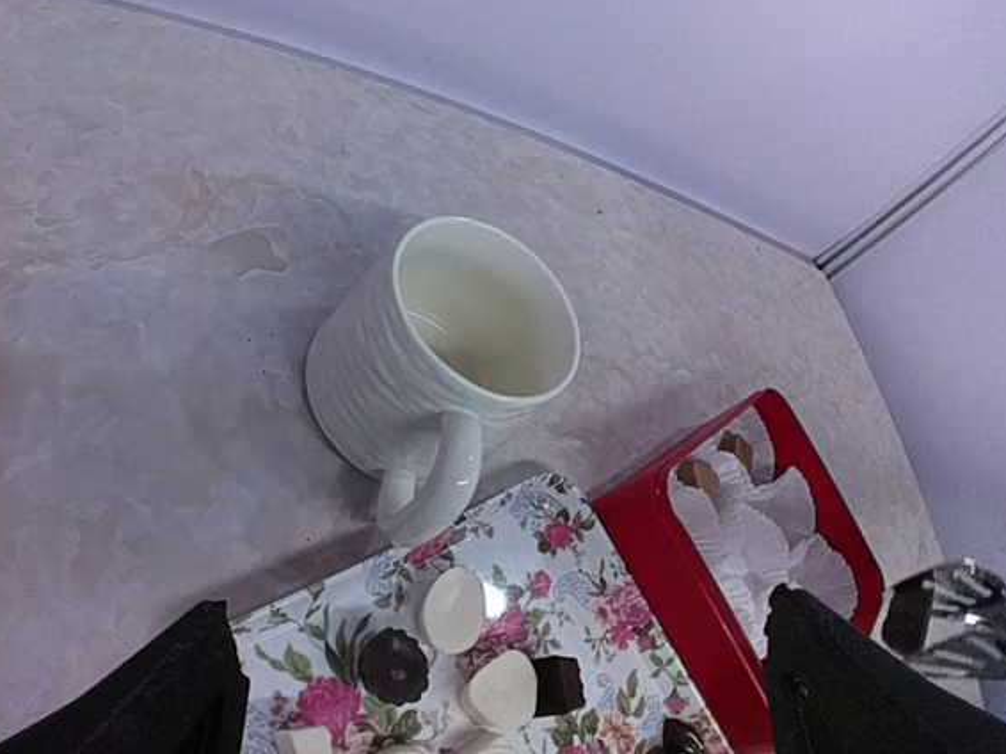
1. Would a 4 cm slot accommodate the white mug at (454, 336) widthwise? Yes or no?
No
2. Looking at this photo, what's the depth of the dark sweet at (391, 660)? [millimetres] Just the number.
209
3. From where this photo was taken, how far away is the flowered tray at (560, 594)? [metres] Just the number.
0.289
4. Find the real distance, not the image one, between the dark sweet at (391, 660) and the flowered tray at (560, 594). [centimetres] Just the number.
10.7
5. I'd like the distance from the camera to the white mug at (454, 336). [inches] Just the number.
12.0
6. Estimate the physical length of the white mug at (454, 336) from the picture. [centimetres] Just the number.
12.1
